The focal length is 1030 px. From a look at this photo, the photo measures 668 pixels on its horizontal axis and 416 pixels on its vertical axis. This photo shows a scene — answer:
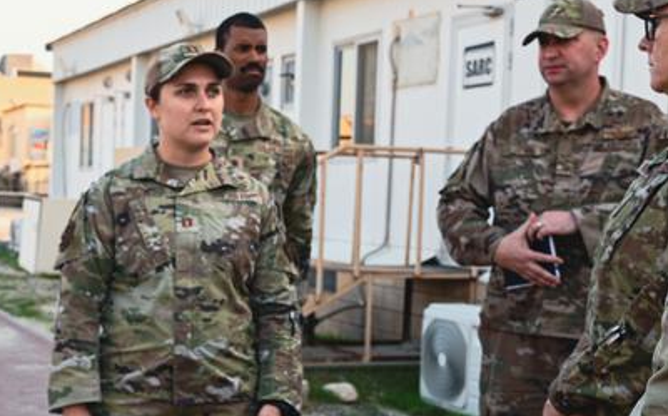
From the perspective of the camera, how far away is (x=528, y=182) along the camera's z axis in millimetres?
4056

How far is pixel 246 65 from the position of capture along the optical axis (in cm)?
450

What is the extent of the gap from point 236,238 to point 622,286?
115cm

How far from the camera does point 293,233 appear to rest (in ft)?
15.5

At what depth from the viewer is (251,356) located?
3213mm

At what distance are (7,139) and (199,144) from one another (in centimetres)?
4314

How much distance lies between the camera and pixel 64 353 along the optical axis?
9.92 feet

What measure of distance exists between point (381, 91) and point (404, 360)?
2.86 metres

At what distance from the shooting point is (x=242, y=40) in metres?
4.46

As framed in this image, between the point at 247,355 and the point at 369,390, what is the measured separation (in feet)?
18.0

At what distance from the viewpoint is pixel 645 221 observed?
263 centimetres

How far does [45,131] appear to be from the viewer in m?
39.8

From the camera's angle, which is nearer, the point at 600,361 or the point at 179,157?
the point at 600,361

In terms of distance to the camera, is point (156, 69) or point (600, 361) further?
point (156, 69)

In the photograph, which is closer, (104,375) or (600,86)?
(104,375)

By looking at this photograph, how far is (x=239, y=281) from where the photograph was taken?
322cm

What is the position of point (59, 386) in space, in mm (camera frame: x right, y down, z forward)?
(-803, 522, 2966)

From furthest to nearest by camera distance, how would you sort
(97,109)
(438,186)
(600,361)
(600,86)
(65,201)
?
(97,109) > (65,201) > (438,186) > (600,86) > (600,361)

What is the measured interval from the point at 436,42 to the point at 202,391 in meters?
7.36

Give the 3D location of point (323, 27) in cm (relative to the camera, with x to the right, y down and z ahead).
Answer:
(-14, -212, 1211)

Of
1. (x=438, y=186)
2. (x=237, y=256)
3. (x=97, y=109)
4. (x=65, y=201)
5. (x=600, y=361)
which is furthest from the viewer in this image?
(x=97, y=109)

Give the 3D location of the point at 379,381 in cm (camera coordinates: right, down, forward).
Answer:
(39, 149, 890)

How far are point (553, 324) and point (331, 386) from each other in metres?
4.56
